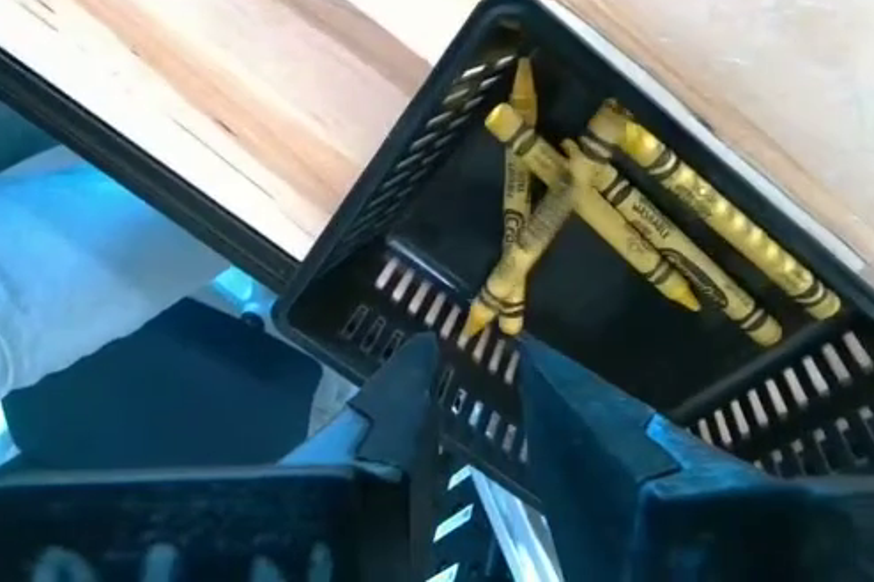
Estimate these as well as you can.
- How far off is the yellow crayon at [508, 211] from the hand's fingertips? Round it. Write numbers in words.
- Eight centimetres
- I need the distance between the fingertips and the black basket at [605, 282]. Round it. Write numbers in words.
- Ten centimetres
